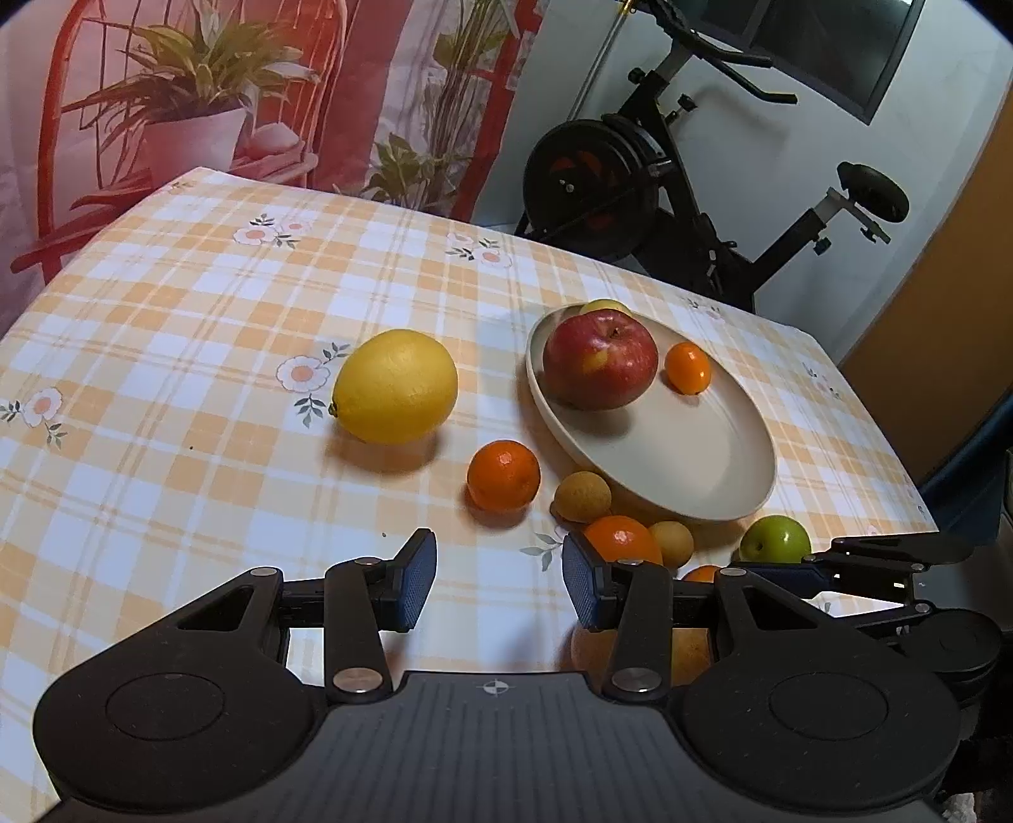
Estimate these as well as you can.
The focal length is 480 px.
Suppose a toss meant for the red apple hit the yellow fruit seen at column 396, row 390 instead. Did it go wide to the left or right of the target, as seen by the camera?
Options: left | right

left

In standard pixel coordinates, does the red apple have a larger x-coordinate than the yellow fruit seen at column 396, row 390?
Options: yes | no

yes

